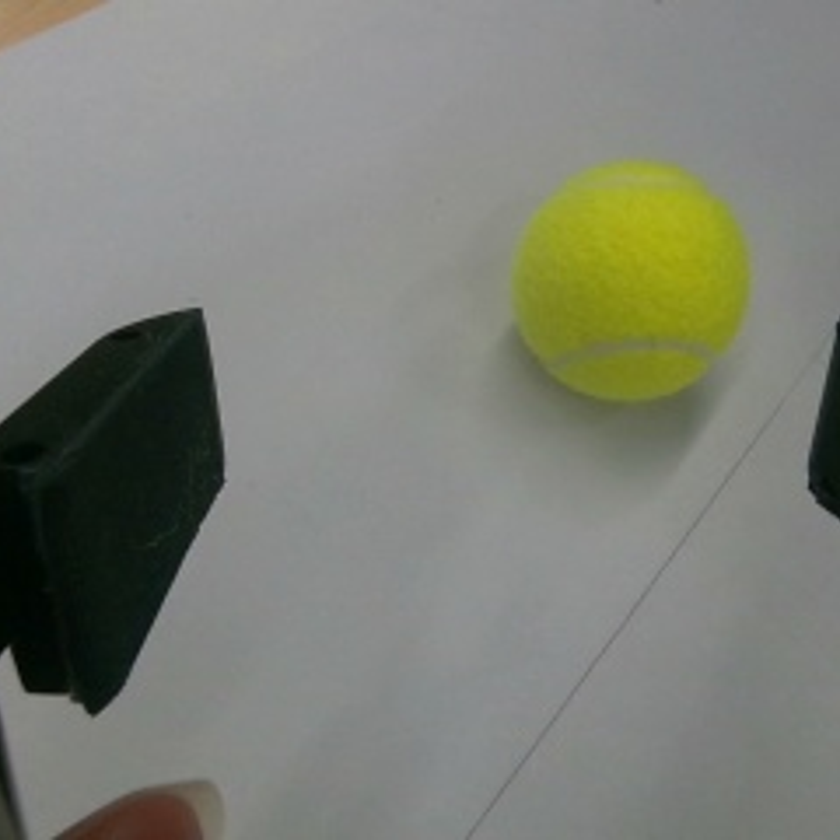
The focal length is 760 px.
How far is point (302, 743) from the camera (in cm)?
17.8
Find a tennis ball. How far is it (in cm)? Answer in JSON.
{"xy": [631, 260], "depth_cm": 18.9}
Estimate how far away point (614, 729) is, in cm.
18.9
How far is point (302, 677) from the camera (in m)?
0.186
